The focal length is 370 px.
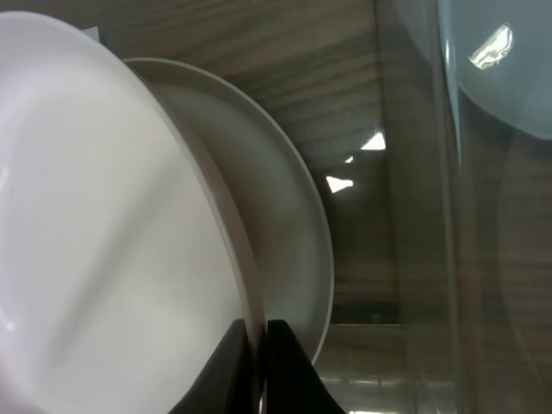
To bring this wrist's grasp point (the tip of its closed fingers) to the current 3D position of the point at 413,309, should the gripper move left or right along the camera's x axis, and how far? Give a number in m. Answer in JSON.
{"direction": "right", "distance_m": 0.068}

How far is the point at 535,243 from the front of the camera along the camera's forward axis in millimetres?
159

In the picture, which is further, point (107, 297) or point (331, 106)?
point (331, 106)

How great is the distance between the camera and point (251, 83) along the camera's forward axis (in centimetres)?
18.5

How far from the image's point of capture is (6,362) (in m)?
0.142

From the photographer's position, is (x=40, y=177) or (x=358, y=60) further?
(x=358, y=60)

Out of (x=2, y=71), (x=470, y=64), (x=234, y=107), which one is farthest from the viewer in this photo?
(x=234, y=107)

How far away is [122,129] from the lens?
119mm

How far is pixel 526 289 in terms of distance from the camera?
161 millimetres

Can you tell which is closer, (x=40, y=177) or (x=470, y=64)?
(x=40, y=177)

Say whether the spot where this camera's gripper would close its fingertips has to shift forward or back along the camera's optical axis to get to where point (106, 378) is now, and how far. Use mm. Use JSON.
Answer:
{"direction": "forward", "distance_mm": 43}

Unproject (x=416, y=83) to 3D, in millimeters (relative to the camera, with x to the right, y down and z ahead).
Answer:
(61, -54, 166)

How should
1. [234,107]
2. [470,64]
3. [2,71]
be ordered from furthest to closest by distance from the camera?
[234,107], [470,64], [2,71]

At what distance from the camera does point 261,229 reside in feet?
0.610

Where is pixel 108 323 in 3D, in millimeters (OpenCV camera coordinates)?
(-63, 44, 136)

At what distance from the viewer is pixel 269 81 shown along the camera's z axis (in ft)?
0.598

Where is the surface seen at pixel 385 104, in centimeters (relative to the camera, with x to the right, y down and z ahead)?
(4.9, -4.6, 17.0)

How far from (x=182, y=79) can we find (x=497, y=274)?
17.3cm

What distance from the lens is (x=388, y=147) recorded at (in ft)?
0.560

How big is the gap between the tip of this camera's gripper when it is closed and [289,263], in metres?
0.091

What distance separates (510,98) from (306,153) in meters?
0.087

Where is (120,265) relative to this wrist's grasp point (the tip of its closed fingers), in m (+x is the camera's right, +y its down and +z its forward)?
(-0.050, -0.014, 0.036)

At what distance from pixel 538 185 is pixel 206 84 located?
0.507 ft

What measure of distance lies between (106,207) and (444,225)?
0.139m

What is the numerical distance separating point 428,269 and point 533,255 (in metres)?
0.041

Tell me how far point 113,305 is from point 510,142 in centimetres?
17.0

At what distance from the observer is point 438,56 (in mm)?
163
